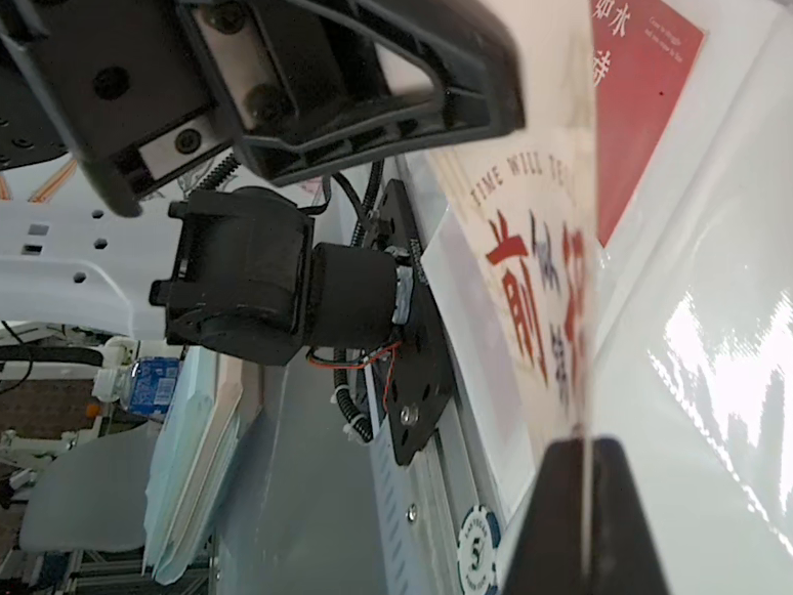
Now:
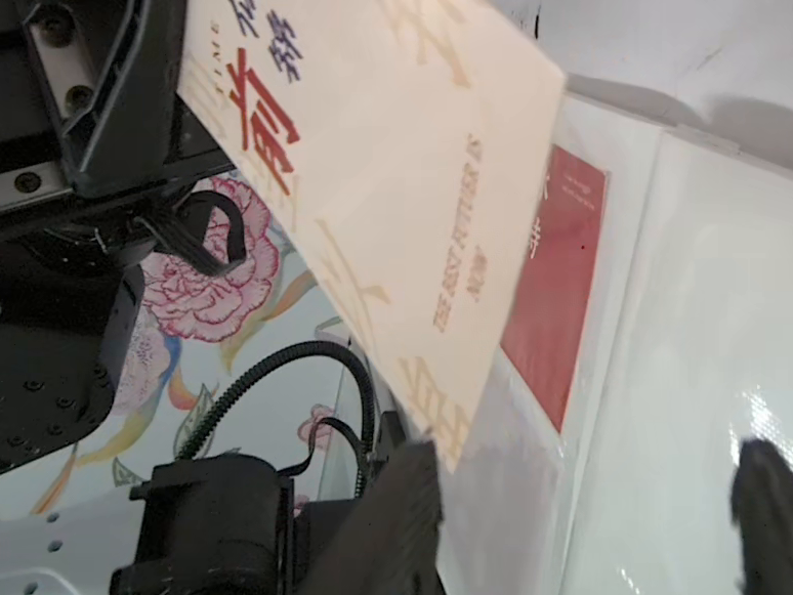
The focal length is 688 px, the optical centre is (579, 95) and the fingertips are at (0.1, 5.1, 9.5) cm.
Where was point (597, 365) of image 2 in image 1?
[662, 203]
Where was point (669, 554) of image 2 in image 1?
[707, 371]
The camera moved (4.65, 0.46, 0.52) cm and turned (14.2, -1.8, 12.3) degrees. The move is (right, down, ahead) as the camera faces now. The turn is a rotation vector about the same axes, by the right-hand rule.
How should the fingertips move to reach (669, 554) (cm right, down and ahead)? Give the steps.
In image 1: (707, 371)
Lens distortion: small
Corrected for the turn = (707, 371) rotated by (-14.2, 1.8, -12.3) degrees = (834, 554)
Shift in x = 834 − 669 = 165 px
Pixels from centre = 834 − 579 = 255 px
Depth = (focal length × move right − pixels from centre × move ahead) ÷ shift = (688 × 4.65 − 255 × 0.52) ÷ 165 = (3199.2 − 132.6) ÷ 165 = 3066.6 ÷ 165 = 18.6 cm
Right of the camera ≈ 2.4 cm
Down from the camera ≈ 11.6 cm
From the fingertips = (right, down, depth) − fingertips = (2.4, 11.6, 18.6) − (0.1, 5.1, 9.5) = (2.3, 6.5, 9.1) cm
Is that point where the fingertips would close? no
